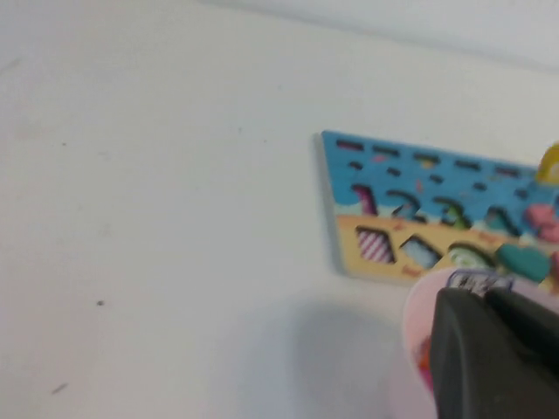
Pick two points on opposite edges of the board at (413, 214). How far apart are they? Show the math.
Actual size ≈ 14.8 cm
Edge pixels: (331, 201), (537, 235)
Apparent size = sqrt((537 - 331)^2 + (235 - 201)^2) = 209 px
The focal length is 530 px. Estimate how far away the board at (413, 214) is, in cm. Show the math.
Depth = focal length * actual size / apparent size = 530 * 14.8 / 209 = 37.5 cm
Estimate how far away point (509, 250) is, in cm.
35.2
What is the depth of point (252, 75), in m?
0.505
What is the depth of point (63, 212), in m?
0.304
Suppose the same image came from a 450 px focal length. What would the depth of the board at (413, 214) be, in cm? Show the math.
Depth = focal length * actual size / apparent size = 450 * 14.8 / 209 = 31.9 cm
